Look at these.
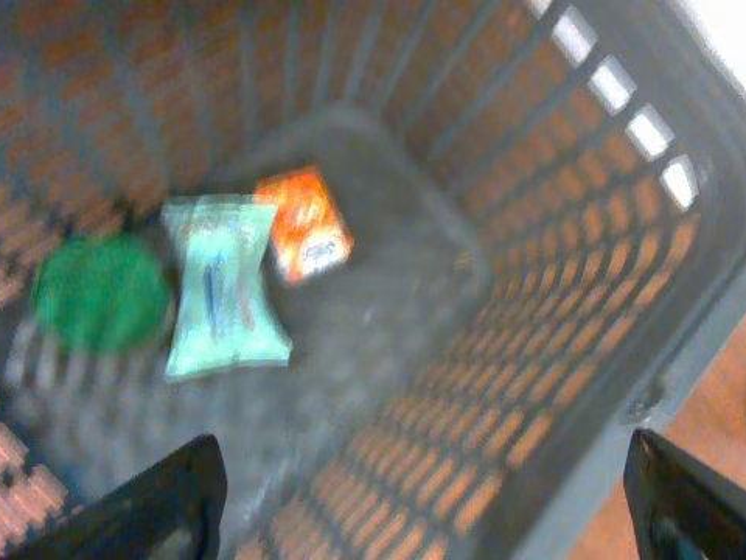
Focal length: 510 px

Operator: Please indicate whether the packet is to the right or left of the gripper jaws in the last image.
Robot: left
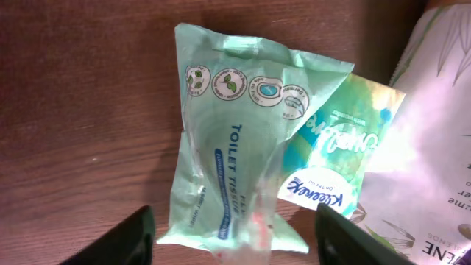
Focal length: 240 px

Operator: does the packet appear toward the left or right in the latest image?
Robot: right
